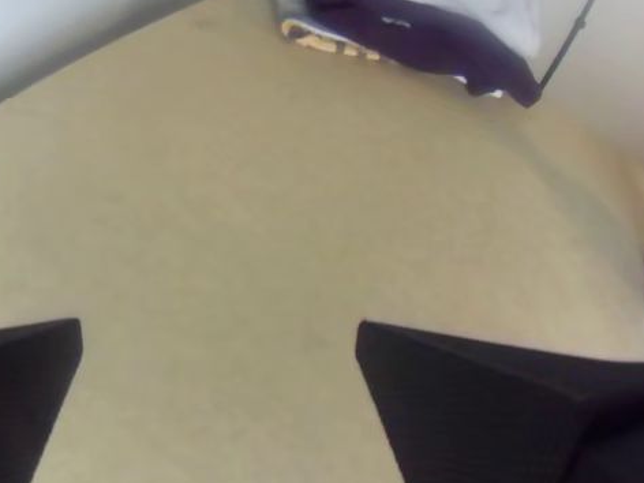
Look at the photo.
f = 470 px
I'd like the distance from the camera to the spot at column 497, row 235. 40.9 centimeters
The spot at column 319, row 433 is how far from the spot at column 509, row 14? 51.8 centimeters
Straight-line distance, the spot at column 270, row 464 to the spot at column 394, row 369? 18.2 centimeters
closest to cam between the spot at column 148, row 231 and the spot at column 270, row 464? the spot at column 270, row 464
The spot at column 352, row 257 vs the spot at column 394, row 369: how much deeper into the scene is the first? 24.8 centimeters
